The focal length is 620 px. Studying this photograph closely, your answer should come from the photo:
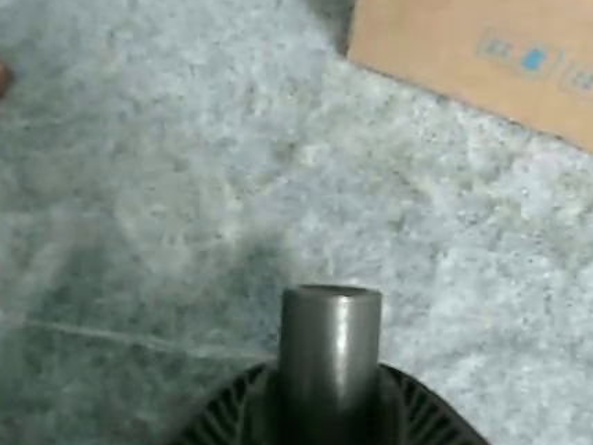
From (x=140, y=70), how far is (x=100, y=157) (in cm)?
2.7

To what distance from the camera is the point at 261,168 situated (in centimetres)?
16.5

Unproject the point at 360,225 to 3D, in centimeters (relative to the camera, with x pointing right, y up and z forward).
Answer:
(1.7, -0.1, 16.1)

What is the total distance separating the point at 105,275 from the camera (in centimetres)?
15.3

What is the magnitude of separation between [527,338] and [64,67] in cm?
13.8

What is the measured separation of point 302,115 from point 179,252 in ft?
0.164

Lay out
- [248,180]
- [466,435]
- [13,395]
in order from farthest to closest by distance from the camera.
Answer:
1. [248,180]
2. [13,395]
3. [466,435]

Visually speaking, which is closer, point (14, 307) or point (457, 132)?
point (14, 307)

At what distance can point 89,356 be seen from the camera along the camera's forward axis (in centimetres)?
14.5

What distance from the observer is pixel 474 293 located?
15.5 cm

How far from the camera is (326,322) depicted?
111 mm

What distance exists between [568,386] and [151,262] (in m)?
0.107

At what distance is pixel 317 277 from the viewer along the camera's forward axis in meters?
0.155

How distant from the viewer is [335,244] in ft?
0.520

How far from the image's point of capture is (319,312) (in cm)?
11.2

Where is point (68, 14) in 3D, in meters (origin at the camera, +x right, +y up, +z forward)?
(-0.061, 0.055, 0.180)

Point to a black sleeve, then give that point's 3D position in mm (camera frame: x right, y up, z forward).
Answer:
[331,366], at (6, -26, 111)

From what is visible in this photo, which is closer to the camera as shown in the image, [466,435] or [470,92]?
[466,435]

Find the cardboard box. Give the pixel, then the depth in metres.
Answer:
(565, 67), 0.149 metres
